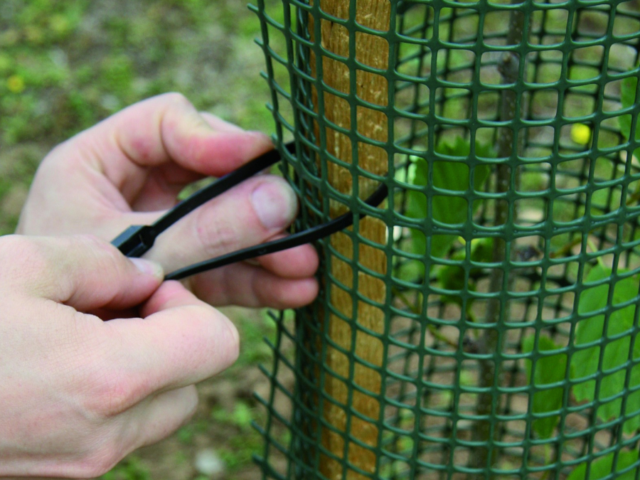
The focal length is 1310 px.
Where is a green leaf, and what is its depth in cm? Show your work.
Position in the image: (445, 182)
Opposite edges: (419, 253), (465, 141)
Apparent span = sqrt((465 - 419)**2 + (253 - 141)**2) = 121 px
Actual span ~ 5.0 cm
Distance = focal length * actual span / apparent span = 1310 * 5.0 / 121 = 54.1 cm
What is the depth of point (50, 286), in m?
0.502
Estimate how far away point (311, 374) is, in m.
0.598
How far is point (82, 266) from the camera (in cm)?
51.4
